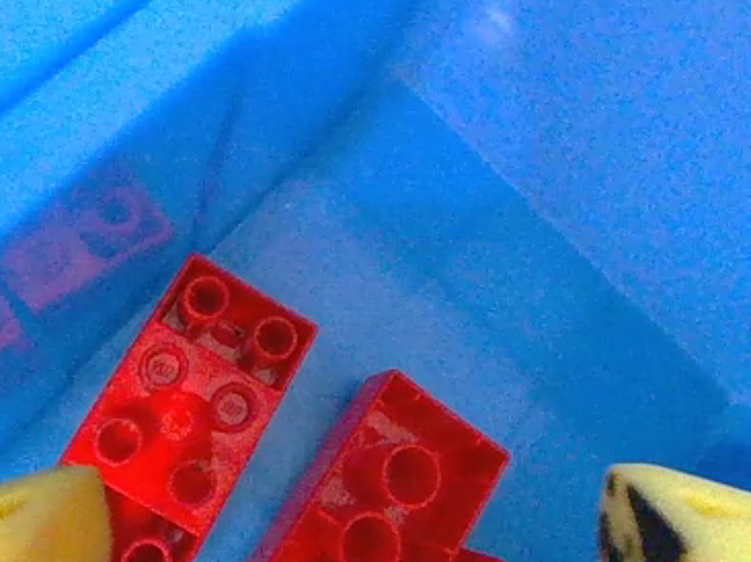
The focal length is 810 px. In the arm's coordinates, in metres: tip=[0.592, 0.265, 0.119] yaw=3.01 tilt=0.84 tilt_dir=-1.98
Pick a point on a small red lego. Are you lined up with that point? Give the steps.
Small red lego: pixel (171, 433)
Spot straight below the gripper: (232, 503)
Error right in the picture: about -0.015 m
Error up in the picture: about 0.013 m
Picture right, in the arm's axes = (cos(yaw), sin(yaw)) = (cos(3.01), sin(3.01)) = (-0.991, 0.131)
Picture up, in the arm's axes = (-sin(yaw), cos(yaw)) = (-0.131, -0.991)
Move = error right * picture right + error up * picture up = -0.015 * (-0.991, 0.131) + 0.013 * (-0.131, -0.991) = (0.013, -0.015) m
New position = tip + move = (0.592, 0.265) + (0.013, -0.015) = (0.605, 0.250) m
Length of the move = sqrt(0.013^2 + (-0.015)^2) = 0.01985 m
Lined up (within 0.02 m)? 0.01985 < 0.02, so yes
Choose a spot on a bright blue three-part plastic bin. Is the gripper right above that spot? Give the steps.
Bright blue three-part plastic bin: pixel (499, 33)
Spot straight below the gripper: (232, 503)
Error right in the picture: about 0.045 m
Error up in the picture: about 0.093 m
Picture right, in the arm's axes = (cos(yaw), sin(yaw)) = (cos(3.01), sin(3.01)) = (-0.991, 0.131)
Picture up, in the arm's axes = (-sin(yaw), cos(yaw)) = (-0.131, -0.991)
Move = error right * picture right + error up * picture up = 0.045 * (-0.991, 0.131) + 0.093 * (-0.131, -0.991) = (-0.057, -0.086) m
New position = tip + move = (0.592, 0.265) + (-0.057, -0.086) = (0.535, 0.179) m
Length of the move = sqrt((-0.057)^2 + (-0.086)^2) = 0.103 m
Lined up (within 0.02 m)? 0.103 >= 0.02, so no
